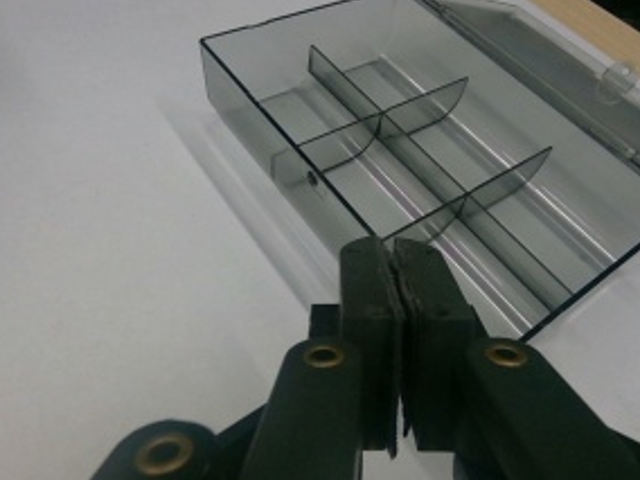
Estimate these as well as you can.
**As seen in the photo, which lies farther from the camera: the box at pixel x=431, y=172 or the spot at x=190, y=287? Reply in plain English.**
That would be the box at pixel x=431, y=172.

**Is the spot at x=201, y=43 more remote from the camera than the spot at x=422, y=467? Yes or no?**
Yes.

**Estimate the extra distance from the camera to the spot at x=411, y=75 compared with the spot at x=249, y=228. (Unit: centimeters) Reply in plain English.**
It's 7.4 centimetres deeper.

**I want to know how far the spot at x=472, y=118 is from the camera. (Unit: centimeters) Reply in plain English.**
Its depth is about 27.3 centimetres.

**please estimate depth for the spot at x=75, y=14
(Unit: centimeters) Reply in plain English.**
The spot at x=75, y=14 sits about 29.8 centimetres away.

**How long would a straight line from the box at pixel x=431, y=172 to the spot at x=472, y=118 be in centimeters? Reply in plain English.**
Best guess: 5.8 centimetres.

